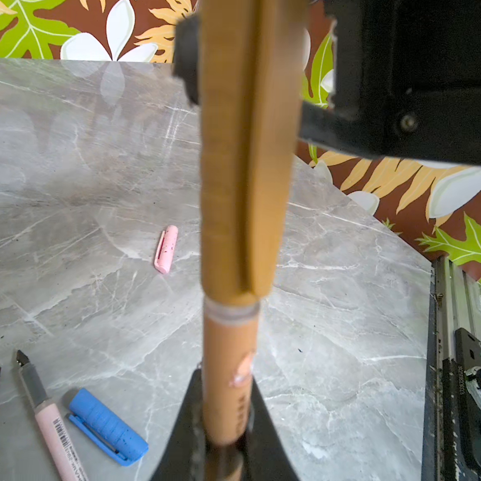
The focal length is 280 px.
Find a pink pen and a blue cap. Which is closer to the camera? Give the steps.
Pink pen: at (162, 261), depth ≈ 28.5 cm
Blue cap: at (115, 438), depth ≈ 18.1 cm
Compare the depths: 18.1 < 28.5
Closer to the camera: blue cap
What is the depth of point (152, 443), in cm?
19.5
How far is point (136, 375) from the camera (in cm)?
21.8
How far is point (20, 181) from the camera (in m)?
0.29
